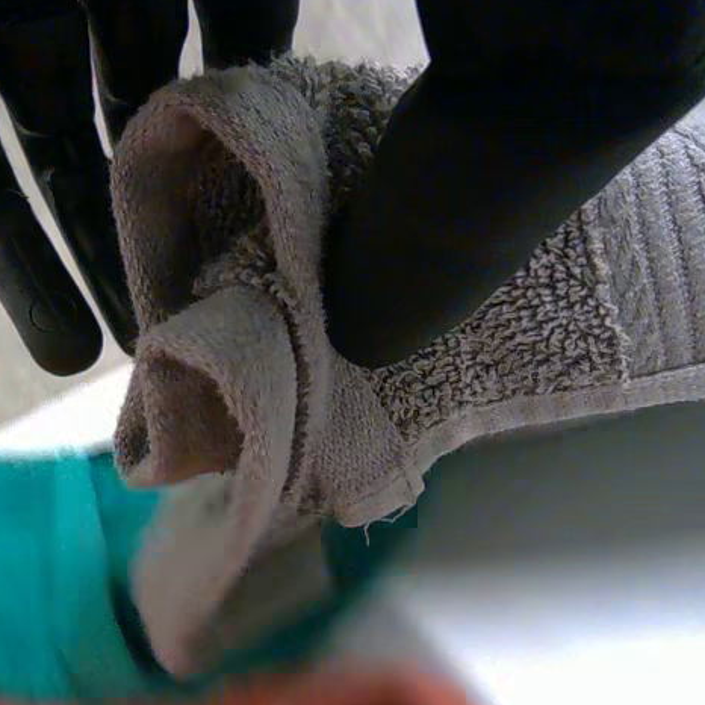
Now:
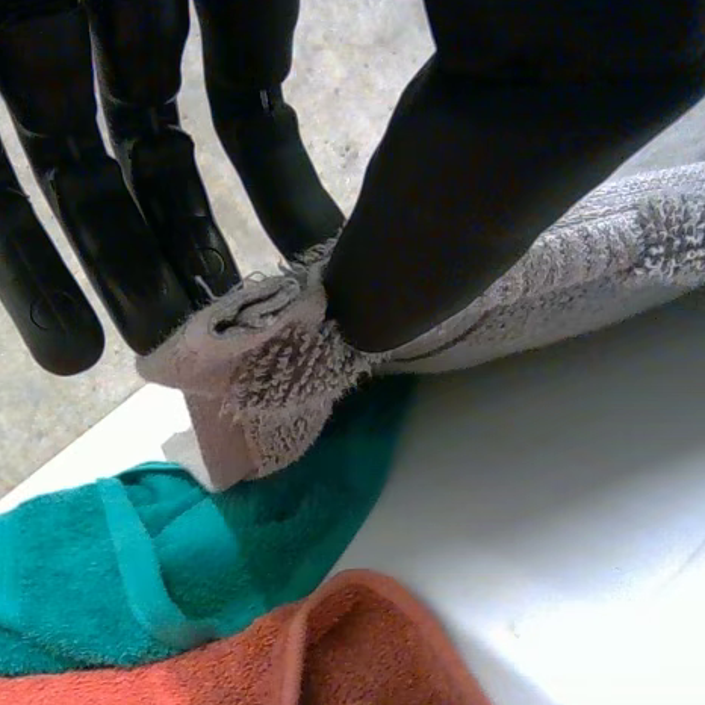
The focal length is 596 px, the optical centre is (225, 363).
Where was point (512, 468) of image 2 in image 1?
[625, 546]
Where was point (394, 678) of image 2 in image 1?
out of view
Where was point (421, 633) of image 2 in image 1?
out of view
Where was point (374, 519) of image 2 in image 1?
[411, 578]
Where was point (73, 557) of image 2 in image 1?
[0, 548]
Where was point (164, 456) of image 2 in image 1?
hidden
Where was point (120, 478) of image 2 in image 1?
[88, 459]
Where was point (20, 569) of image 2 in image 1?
out of view
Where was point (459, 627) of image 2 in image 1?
out of view
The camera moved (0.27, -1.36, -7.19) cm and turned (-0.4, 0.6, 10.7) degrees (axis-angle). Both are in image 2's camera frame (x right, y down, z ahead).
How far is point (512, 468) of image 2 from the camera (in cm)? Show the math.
In image 1: (625, 546)
Lens distortion: small
Corrected for the turn = (625, 546) rotated by (0.4, -0.6, -10.7) degrees = (642, 464)
Shift in x = 642 - 512 = 130 px
Pixels from centre = 642 - 225 = 417 px
Depth = (focal length × move right - pixels from centre × move ahead) / shift = (596 × 0.27 - 417 × (-7.19)) / 130 = (160.92 - (-2998.23)) / 130 = 3159.15 / 130 = 24.3 cm
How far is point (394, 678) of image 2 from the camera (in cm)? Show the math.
In image 1: out of view, so can't triangulate
Estimated depth ≈ 18.4 cm
